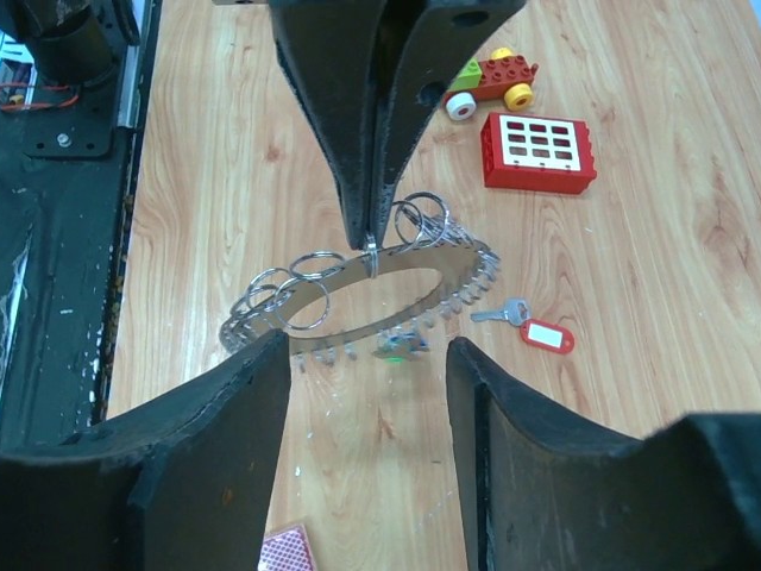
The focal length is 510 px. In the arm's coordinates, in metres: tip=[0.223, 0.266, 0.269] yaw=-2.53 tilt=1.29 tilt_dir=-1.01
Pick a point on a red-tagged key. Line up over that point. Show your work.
Red-tagged key: at (548, 336)
Where the gripper would land: (324, 441)
Gap right in the image ≈ 0.185 m
Gap up in the image ≈ 0.088 m
Image right, in the arm's axes = (cos(yaw), sin(yaw)) = (cos(-2.53), sin(-2.53)) = (-0.819, -0.574)
Image up, in the arm's axes = (-sin(yaw), cos(yaw)) = (0.574, -0.819)
Move = gap right × image right + gap up × image up = 0.185 × (-0.819, -0.574) + 0.088 × (0.574, -0.819) = (-0.101, -0.178) m
Target = tip + move = (0.223, 0.266) + (-0.101, -0.178) = (0.122, 0.088) m
Length of the move = √((-0.101)² + (-0.178)²) = 0.205 m
Already lined up (within 0.02 m)? 0.205 ≥ 0.02, so no
